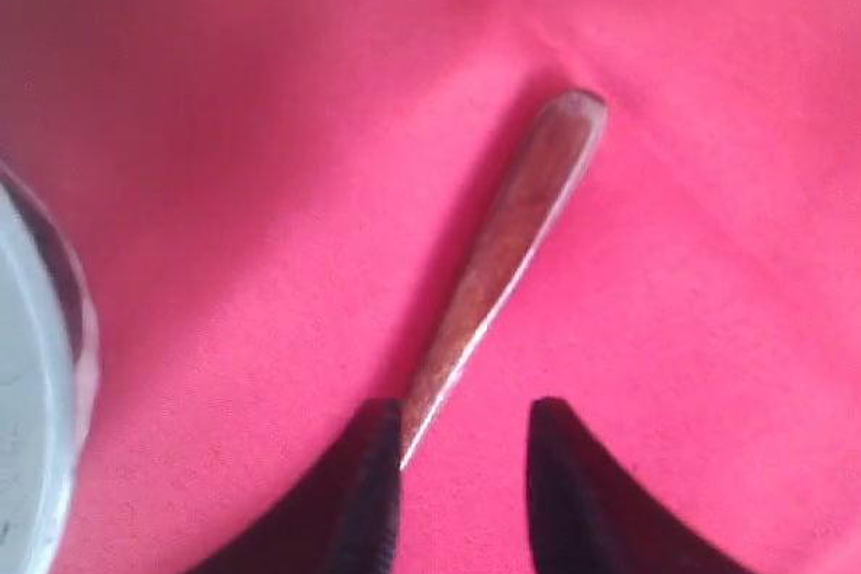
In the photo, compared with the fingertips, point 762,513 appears lower.
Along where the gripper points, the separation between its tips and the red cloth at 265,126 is 0.056m.
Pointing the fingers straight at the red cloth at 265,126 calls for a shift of 0.044m left and 0.044m up.
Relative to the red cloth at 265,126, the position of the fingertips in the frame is lower.
